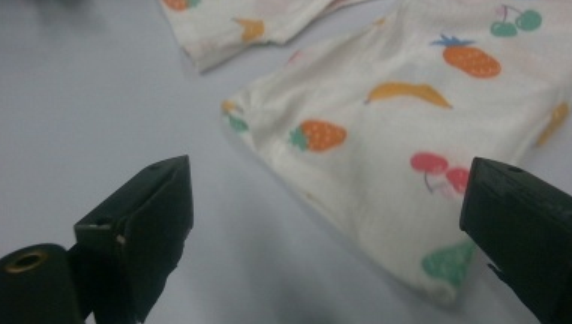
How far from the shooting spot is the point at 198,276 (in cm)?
14.2

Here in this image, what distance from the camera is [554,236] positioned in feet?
0.21

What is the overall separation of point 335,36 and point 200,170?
0.13 m

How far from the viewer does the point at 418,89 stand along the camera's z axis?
0.610 ft

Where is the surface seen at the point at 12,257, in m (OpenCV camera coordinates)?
(-0.051, 0.018, 0.062)

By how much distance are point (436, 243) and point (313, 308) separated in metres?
0.06

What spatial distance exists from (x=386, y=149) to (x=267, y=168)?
0.203 feet

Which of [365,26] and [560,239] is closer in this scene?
[560,239]

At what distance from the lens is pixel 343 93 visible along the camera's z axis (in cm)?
19.1

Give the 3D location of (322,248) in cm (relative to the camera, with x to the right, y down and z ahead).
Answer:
(1.6, 3.8, 14.3)

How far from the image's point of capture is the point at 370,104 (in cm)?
18.4

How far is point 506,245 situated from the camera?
0.07 metres

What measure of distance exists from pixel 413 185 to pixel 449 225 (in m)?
0.02

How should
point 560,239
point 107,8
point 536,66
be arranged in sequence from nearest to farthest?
point 560,239 → point 536,66 → point 107,8

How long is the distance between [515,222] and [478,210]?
12 mm

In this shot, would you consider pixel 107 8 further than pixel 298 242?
Yes

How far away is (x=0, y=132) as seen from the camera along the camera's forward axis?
0.20 m

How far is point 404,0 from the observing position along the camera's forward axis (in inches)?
8.54

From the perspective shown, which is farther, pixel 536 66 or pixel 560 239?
pixel 536 66

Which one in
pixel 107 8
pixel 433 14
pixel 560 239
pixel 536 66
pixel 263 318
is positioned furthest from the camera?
pixel 107 8

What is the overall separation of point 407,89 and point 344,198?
0.08m

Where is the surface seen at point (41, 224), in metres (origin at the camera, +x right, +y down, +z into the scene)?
(-0.121, 0.031, 0.164)

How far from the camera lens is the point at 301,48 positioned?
8.53 inches
